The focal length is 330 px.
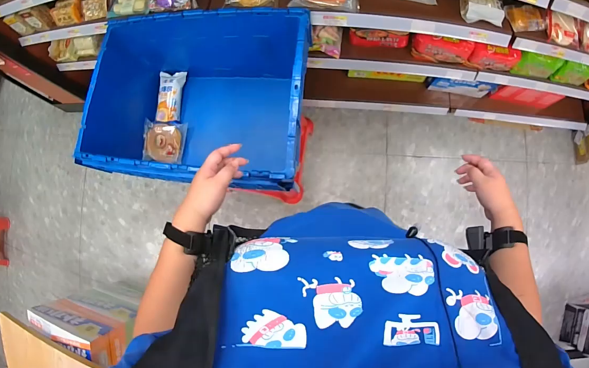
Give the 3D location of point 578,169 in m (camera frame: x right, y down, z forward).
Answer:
(1.516, -0.016, 1.242)

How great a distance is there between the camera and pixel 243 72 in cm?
101.6

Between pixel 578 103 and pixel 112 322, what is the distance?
2229 mm

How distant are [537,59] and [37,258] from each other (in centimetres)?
272.8

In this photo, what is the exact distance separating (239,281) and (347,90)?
1.15m

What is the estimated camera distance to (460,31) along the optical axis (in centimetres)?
73.5

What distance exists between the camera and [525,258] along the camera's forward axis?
0.41 m

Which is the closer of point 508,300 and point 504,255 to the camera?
point 508,300

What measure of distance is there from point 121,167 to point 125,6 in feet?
1.59

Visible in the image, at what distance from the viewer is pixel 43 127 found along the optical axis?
1584mm

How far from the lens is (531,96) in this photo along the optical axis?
3.595 feet

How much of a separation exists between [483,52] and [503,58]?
8.8cm

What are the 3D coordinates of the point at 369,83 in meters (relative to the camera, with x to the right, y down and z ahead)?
(0.316, -0.419, 1.300)

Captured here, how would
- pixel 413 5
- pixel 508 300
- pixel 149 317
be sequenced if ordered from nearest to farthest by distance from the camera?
pixel 508 300, pixel 149 317, pixel 413 5

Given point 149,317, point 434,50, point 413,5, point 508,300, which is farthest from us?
point 434,50

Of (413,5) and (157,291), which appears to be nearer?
(157,291)

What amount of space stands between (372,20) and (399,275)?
0.72 meters

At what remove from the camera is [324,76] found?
4.080ft

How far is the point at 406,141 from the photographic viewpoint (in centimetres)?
139.5

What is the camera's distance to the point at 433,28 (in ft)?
2.45

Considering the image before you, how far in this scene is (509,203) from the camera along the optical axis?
450mm

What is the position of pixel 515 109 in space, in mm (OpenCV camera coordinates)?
(1035, -321, 1236)

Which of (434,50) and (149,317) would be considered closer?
(149,317)
